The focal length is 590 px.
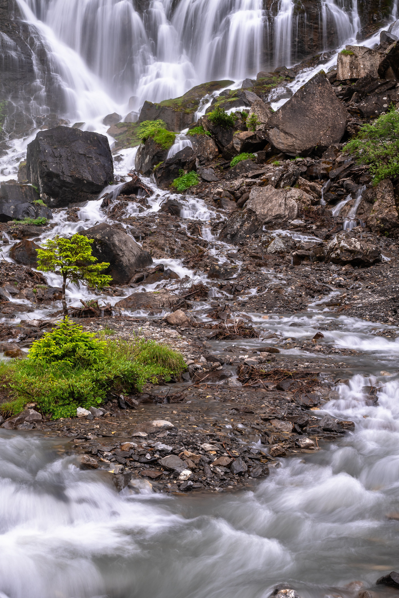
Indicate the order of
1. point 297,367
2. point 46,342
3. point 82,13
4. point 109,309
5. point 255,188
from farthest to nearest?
point 82,13 > point 255,188 > point 109,309 > point 297,367 > point 46,342

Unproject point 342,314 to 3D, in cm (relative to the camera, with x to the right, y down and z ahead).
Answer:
(334, 38, 1426)

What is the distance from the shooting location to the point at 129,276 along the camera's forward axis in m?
17.3

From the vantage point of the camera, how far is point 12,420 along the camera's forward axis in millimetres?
7674

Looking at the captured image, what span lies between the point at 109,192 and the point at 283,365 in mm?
15518

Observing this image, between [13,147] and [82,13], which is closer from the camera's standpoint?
[13,147]

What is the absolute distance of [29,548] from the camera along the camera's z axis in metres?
5.10

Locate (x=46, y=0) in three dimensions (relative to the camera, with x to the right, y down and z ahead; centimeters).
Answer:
(-996, -1937, 3843)

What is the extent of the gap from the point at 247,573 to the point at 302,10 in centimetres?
3521

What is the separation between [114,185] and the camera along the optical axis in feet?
79.9

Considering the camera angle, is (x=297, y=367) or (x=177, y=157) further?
(x=177, y=157)

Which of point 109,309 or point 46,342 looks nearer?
point 46,342

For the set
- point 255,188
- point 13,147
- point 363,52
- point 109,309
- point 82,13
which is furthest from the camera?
point 82,13

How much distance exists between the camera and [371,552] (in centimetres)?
501

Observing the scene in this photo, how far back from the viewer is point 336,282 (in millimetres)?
16452

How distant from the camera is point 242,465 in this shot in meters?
6.48

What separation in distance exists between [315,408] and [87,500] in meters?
3.72

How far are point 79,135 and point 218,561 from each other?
22259 millimetres

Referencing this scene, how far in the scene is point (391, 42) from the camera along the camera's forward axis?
92.5 feet

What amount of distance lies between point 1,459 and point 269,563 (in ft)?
10.7

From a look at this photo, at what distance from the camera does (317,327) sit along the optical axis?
1330cm

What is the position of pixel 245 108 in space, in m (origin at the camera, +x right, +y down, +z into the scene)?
(2.04, -8.64, 27.34)

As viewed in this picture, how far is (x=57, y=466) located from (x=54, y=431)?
1069mm
